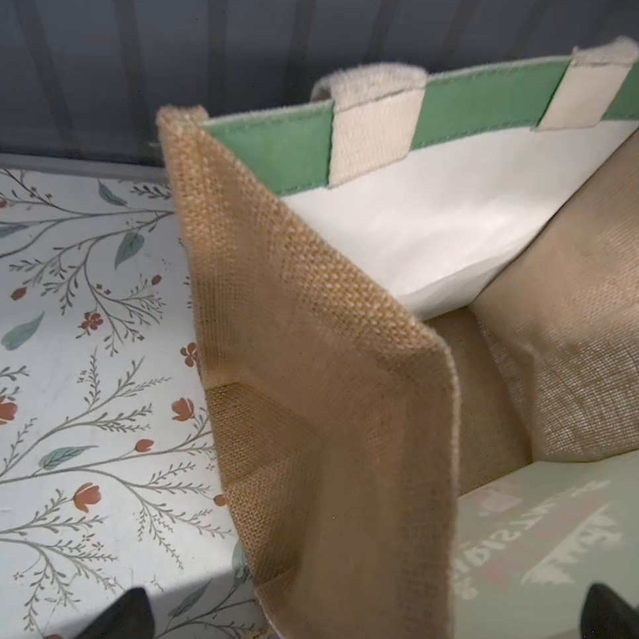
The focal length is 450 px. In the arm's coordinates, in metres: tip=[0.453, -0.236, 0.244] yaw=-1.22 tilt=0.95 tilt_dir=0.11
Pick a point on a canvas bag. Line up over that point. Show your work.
Canvas bag: at (565, 206)
Where the gripper would land: (264, 593)
Offset right in the image ≈ 0.151 m
Offset up in the image ≈ 0.199 m
Image right, in the arm's axes = (cos(yaw), sin(yaw)) = (cos(-1.22), sin(-1.22)) = (0.344, -0.939)
Image up, in the arm's axes = (-sin(yaw), cos(yaw)) = (0.939, 0.344)
Move = offset right × image right + offset up × image up = 0.151 × (0.344, -0.939) + 0.199 × (0.939, 0.344) = (0.239, -0.073) m
Target = tip + move = (0.453, -0.236) + (0.239, -0.073) = (0.692, -0.309) m
Distance to move = √(0.239² + (-0.073)²) = 0.250 m
Lined up before the move (within 0.02 m)? 0.250 ≥ 0.02, so no
